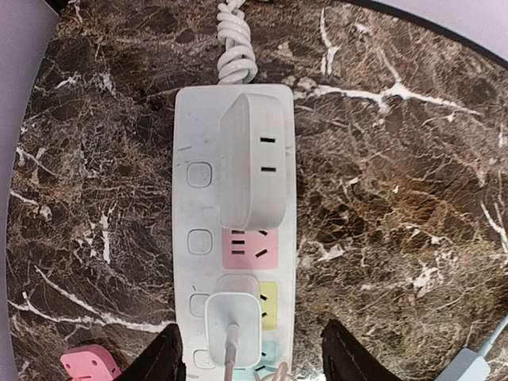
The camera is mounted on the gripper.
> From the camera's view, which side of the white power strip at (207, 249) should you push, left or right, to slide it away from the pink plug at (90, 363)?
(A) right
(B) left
(B) left
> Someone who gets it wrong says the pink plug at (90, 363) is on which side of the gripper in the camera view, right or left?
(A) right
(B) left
(A) right
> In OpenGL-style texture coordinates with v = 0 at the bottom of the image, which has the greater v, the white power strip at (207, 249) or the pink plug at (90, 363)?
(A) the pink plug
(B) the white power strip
(B) the white power strip
